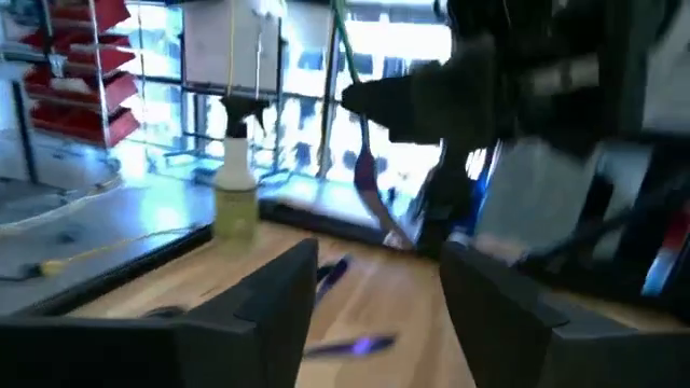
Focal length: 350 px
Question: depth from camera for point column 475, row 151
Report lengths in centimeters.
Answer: 21.5

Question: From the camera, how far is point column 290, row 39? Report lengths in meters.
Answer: 2.944

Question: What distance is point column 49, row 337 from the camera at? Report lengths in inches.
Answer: 1.4

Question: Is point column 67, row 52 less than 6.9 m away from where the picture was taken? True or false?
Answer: True

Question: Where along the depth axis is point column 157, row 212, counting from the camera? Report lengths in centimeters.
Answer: 246.7

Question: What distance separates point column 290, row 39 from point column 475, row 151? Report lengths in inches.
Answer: 121.2

